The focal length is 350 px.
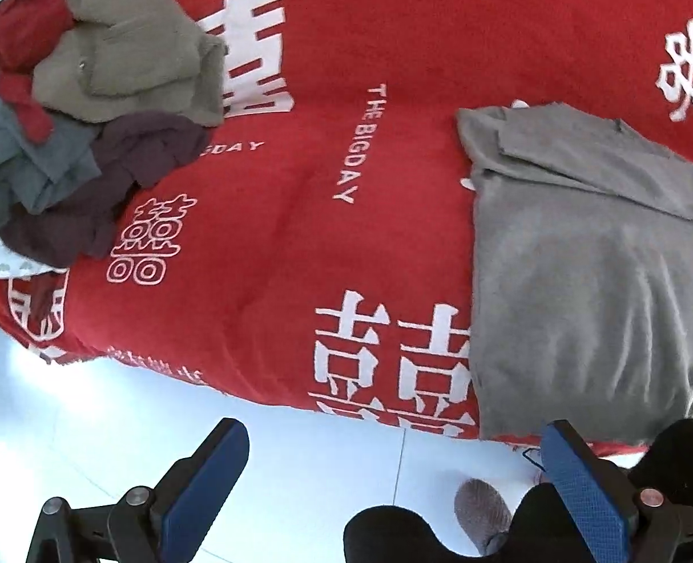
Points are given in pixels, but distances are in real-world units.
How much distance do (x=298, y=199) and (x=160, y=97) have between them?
41.1 cm

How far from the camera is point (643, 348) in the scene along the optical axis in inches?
11.55

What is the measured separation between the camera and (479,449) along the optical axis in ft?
2.375

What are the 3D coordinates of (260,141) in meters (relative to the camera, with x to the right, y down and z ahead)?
(-0.170, -0.270, 0.629)

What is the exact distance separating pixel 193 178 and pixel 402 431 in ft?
2.381

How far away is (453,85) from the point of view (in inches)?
21.16

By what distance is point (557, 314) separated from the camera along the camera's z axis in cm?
34.0

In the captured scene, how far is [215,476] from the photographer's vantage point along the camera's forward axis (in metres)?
0.091

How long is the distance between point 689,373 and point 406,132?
55.6 centimetres

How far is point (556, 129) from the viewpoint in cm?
47.4

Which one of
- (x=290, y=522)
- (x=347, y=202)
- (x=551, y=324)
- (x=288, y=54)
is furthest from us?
(x=290, y=522)

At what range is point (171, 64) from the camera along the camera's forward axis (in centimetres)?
54.5

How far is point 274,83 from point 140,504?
0.730 m

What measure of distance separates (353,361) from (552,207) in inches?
12.79

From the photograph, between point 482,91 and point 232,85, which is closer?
point 482,91

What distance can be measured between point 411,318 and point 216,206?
14.97 inches

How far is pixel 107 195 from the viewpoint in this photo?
0.570m

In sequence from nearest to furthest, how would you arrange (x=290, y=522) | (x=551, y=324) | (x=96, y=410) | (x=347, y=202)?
(x=551, y=324) → (x=347, y=202) → (x=290, y=522) → (x=96, y=410)

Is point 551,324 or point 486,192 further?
point 486,192

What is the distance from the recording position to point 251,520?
2.551 ft

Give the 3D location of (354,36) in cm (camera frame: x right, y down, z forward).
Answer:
(-0.3, -43.9, 51.9)

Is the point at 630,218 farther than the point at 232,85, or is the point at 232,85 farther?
the point at 232,85

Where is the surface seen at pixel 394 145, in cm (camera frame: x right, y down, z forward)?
(7.1, -22.2, 53.8)
